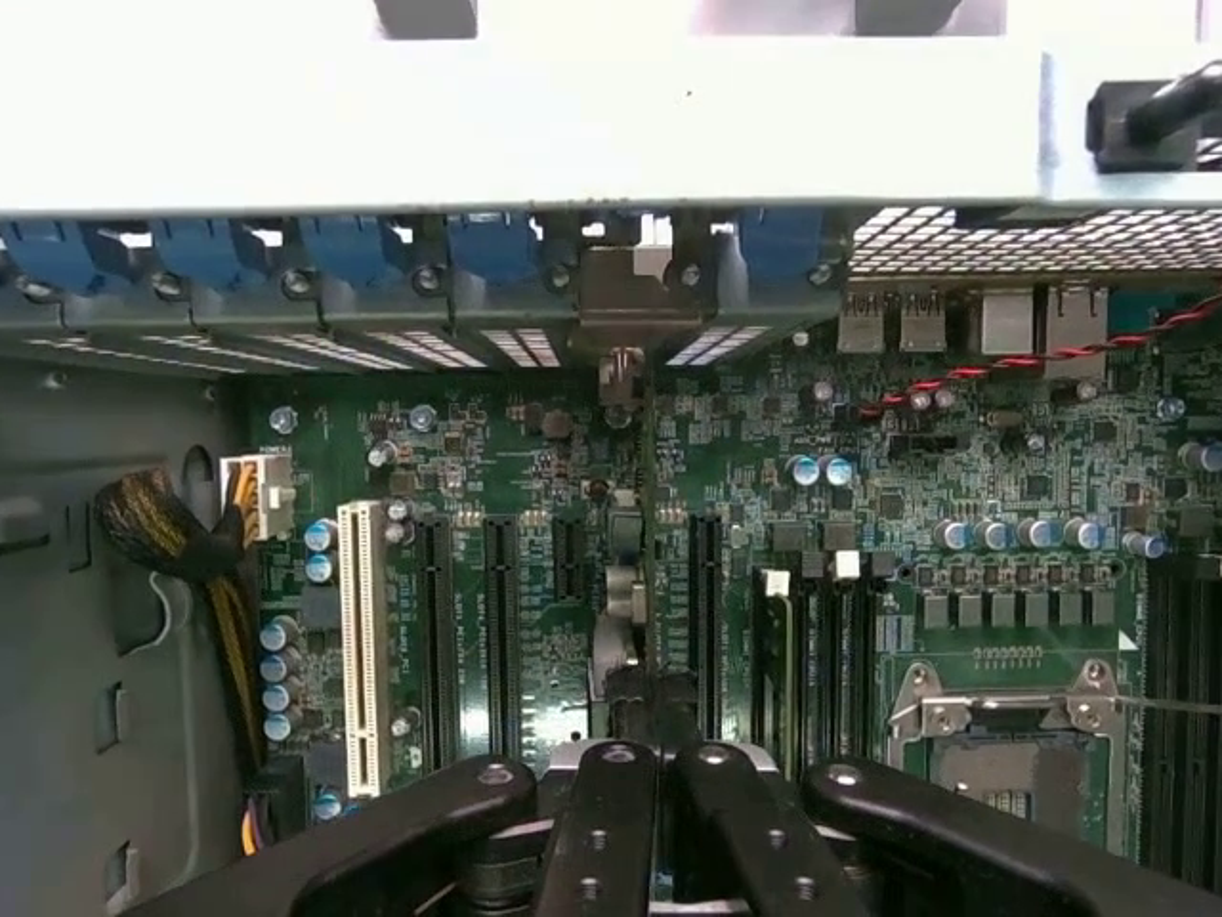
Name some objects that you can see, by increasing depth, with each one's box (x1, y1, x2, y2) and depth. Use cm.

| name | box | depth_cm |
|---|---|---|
| black cable connector | [1086, 61, 1222, 174] | 7.7 |
| blue plastic clip | [0, 220, 139, 296] | 10.5 |
| blue plastic clip | [151, 220, 271, 290] | 10.5 |
| blue plastic clip | [298, 216, 409, 288] | 10.5 |
| blue plastic clip | [447, 212, 538, 287] | 10.6 |
| blue plastic clip | [739, 208, 823, 285] | 10.8 |
| black power cable bundle | [95, 466, 265, 779] | 15.8 |
| white expansion slot | [338, 501, 390, 797] | 21.4 |
| black cable connector | [246, 755, 309, 844] | 21.4 |
| green motherboard | [246, 329, 1218, 856] | 23.1 |

